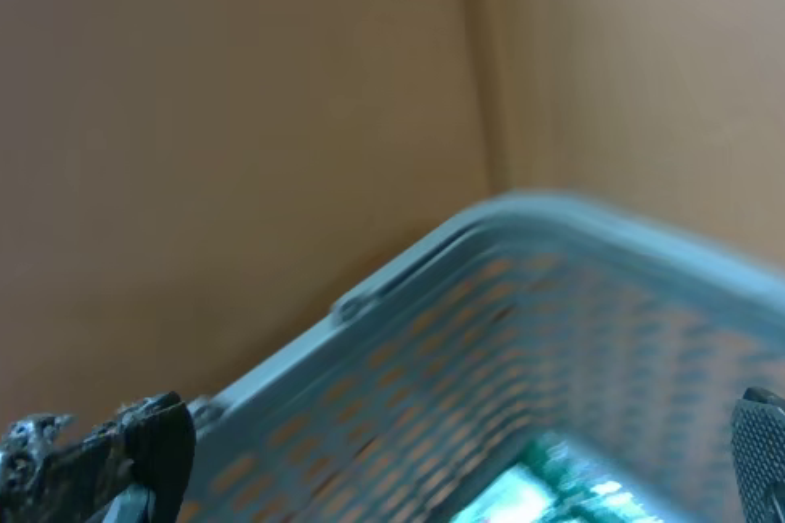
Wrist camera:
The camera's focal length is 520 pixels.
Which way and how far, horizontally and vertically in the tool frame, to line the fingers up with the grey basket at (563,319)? 7.3 cm to the right / 15.8 cm down.
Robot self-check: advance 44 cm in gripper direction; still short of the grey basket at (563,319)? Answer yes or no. No.
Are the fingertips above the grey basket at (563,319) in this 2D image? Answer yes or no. No.
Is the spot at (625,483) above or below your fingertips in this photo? Below.
